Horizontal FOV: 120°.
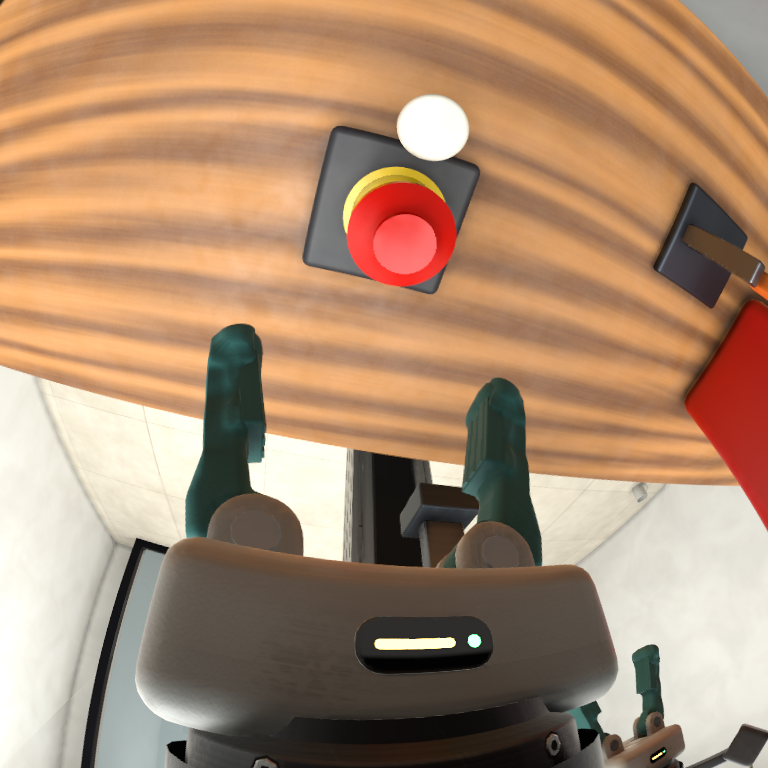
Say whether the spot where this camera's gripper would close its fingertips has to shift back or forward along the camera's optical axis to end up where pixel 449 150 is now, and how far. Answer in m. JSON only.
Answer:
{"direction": "forward", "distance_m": 0.065}

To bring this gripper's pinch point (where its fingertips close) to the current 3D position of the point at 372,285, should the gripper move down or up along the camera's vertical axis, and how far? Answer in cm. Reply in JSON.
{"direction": "up", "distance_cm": 8.4}

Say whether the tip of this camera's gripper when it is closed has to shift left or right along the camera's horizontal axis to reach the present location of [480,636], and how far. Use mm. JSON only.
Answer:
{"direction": "right", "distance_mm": 17}

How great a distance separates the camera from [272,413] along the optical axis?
15.84 inches

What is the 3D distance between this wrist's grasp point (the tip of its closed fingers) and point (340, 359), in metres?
0.243

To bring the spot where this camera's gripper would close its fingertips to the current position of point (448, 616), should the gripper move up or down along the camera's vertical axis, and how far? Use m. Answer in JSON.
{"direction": "down", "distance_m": 0.034}

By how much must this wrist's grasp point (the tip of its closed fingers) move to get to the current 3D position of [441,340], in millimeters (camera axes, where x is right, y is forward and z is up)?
(60, 230, 40)

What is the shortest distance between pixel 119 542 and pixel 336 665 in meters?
3.352

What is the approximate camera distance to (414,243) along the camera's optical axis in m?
0.197

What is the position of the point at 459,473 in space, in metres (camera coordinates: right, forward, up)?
(0.366, 1.716, -0.434)

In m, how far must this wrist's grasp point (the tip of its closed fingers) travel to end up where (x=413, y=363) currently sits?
0.248

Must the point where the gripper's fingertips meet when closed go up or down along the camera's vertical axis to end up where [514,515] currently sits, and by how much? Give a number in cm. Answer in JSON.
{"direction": "down", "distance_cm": 3.5}

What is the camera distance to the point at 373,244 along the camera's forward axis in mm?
196

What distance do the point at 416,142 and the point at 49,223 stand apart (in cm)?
36.9

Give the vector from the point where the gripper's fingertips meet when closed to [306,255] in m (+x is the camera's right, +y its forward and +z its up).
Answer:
(-0.059, 0.159, 0.102)

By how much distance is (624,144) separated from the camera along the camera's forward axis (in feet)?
0.750

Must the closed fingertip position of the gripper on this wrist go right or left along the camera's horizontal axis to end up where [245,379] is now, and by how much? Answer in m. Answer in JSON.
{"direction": "left", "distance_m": 0.033}

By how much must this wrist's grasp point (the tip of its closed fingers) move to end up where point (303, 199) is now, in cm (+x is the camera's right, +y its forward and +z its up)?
(-6.1, 14.3, 14.6)

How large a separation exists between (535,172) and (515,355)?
0.186 m

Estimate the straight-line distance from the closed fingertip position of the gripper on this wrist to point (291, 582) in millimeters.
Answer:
87
